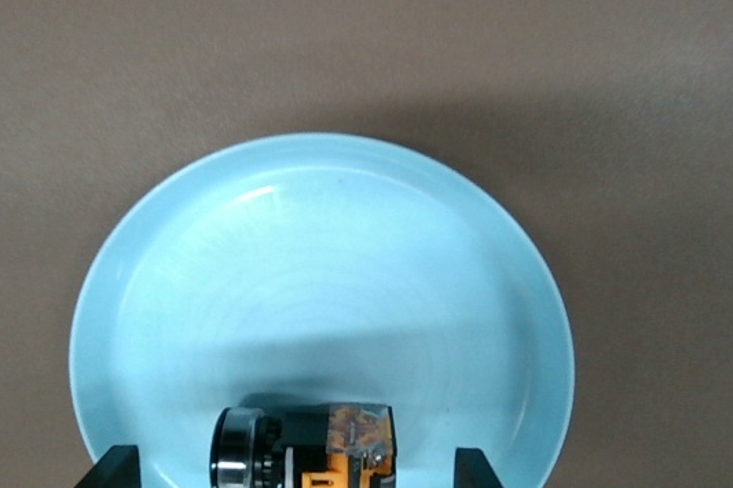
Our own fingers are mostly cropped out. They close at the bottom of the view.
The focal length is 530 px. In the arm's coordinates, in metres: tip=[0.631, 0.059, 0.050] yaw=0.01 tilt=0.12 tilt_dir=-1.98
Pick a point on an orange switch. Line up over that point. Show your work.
Orange switch: pixel (305, 465)
Going straight down, the gripper lands at: (304, 437)
Gap right in the image ≈ 0.000 m
Gap up in the image ≈ -0.007 m
Image right, in the arm's axes = (cos(yaw), sin(yaw)) = (cos(0.01), sin(0.01)) = (1.000, 0.010)
Image up, in the arm's axes = (-sin(yaw), cos(yaw)) = (-0.010, 1.000)
Move = gap right · image right + gap up · image up = 0.000 · (1.000, 0.010) + (-0.007) · (-0.010, 1.000) = (0.000, -0.007) m
Target = tip + move = (0.631, 0.059) + (0.000, -0.007) = (0.631, 0.052) m
Distance to move = √(0.000² + (-0.007)²) = 0.007 m
Lined up before moving (within 0.02 m)? 0.007 < 0.02, so yes
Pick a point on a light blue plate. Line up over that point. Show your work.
Light blue plate: pixel (314, 256)
Going straight down, the gripper lands at: (304, 437)
Gap right in the image ≈ 0.003 m
Gap up in the image ≈ 0.062 m
Image right, in the arm's axes = (cos(yaw), sin(yaw)) = (cos(0.01), sin(0.01)) = (1.000, 0.010)
Image up, in the arm's axes = (-sin(yaw), cos(yaw)) = (-0.010, 1.000)
Move = gap right · image right + gap up · image up = 0.003 · (1.000, 0.010) + 0.062 · (-0.010, 1.000) = (0.002, 0.062) m
Target = tip + move = (0.631, 0.059) + (0.002, 0.062) = (0.633, 0.121) m
Distance to move = √(0.002² + 0.062²) = 0.062 m
Lined up before moving (within 0.02 m)? 0.062 ≥ 0.02, so no
